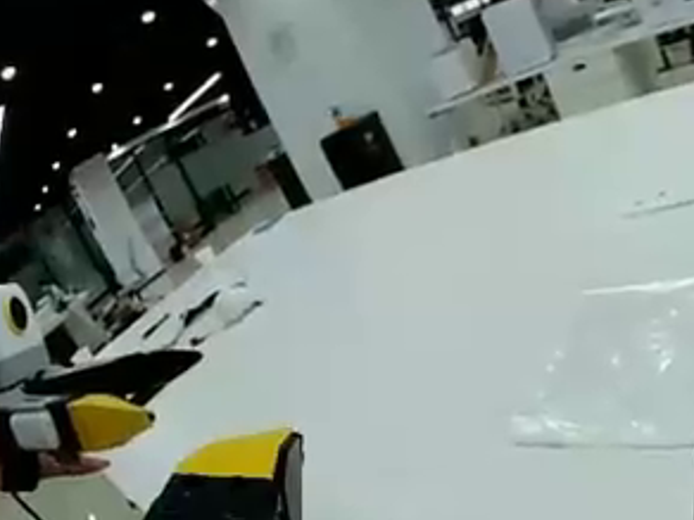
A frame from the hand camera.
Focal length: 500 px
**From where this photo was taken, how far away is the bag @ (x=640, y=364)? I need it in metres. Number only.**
0.355

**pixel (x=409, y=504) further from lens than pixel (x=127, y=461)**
No

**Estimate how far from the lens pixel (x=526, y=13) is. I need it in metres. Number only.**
2.201

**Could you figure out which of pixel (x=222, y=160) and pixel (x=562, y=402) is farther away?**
pixel (x=222, y=160)

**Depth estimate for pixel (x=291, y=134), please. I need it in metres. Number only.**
3.229

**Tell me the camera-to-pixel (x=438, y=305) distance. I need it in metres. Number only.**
0.653

